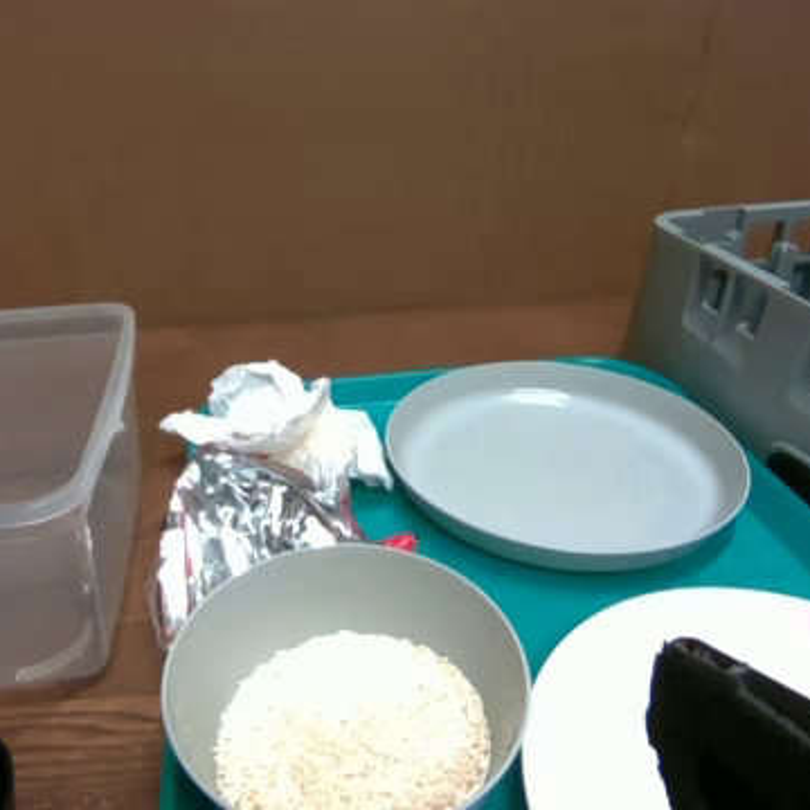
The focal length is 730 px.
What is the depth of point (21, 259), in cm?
59.8
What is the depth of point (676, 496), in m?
0.383
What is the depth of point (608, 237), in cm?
60.8
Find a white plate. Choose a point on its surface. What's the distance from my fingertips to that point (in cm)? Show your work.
Where the fingertips would meet: pixel (300, 666), depth ≈ 9.5 cm
White plate: pixel (565, 464), depth ≈ 41.4 cm
Forward = object depth − fingertip depth = 41.4 − 9.5 = 31.9 cm
Right of the fingertips ≈ 14.7 cm
Down from the fingertips ≈ -0.1 cm
Straight-line distance = √(forward² + right² + down²) = √(31.9² + 14.7² + (-0.1)²) = 35.1 cm
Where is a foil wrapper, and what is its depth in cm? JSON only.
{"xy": [250, 514], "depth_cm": 32.4}
